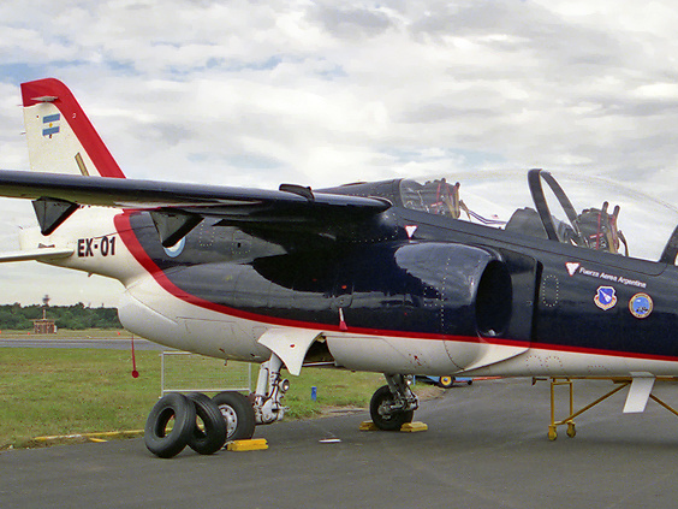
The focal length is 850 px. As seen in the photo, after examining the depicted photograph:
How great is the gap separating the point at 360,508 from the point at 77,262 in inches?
326

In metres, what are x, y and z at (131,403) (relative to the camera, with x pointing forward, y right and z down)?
(15.93, -3.81, 2.76)

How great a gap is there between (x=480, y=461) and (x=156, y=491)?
3406 mm

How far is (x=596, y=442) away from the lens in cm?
1035

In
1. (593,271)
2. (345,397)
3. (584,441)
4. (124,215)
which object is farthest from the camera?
(345,397)

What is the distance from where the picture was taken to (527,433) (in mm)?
11436

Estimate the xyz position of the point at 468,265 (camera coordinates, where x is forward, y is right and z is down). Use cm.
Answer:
(905, 140, 12)

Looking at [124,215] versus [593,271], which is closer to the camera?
[593,271]

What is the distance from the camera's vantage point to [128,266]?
12.4 meters

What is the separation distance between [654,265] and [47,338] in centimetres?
6175

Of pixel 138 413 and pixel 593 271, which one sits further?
pixel 138 413

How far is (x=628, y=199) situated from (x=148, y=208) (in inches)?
223

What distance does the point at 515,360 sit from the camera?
30.4 ft

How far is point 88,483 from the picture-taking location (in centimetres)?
781

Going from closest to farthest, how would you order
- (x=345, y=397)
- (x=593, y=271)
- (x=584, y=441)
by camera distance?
1. (x=593, y=271)
2. (x=584, y=441)
3. (x=345, y=397)

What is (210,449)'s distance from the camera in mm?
9749

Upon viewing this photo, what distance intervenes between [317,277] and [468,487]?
3853 millimetres

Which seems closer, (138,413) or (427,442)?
(427,442)

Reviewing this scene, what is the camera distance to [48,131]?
14603mm

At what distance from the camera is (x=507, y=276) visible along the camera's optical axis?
9.28 metres

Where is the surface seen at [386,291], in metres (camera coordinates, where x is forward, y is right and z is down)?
(9.68, 0.55, 0.43)

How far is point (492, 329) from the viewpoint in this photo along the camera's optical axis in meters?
9.30

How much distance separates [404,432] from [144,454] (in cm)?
364
